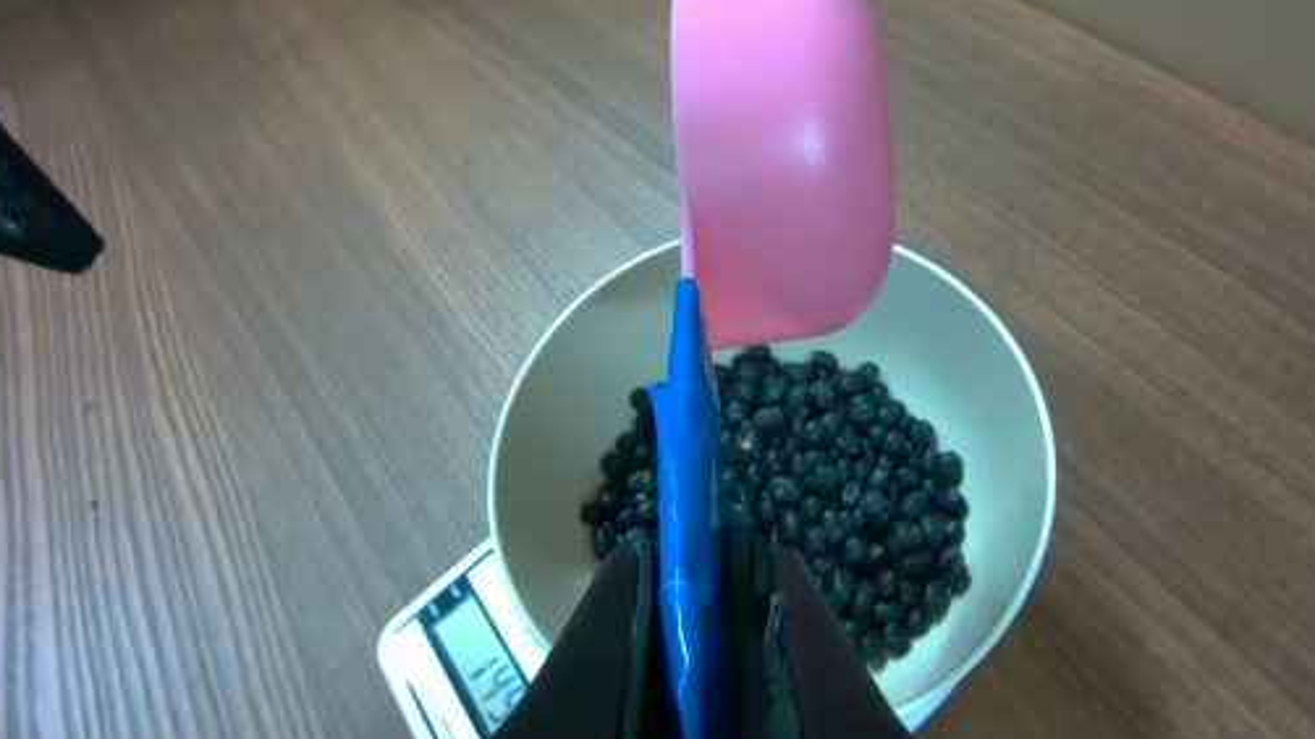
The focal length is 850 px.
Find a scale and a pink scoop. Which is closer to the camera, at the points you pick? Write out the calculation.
Scale: pixel (462, 656), depth ≈ 31.5 cm
Pink scoop: pixel (776, 61), depth ≈ 11.7 cm
Depths: 11.7 < 31.5
Answer: pink scoop
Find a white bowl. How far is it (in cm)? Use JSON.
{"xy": [933, 336], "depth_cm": 29.1}
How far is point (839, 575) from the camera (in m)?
0.270
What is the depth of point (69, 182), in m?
0.559
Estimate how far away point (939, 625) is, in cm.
26.7
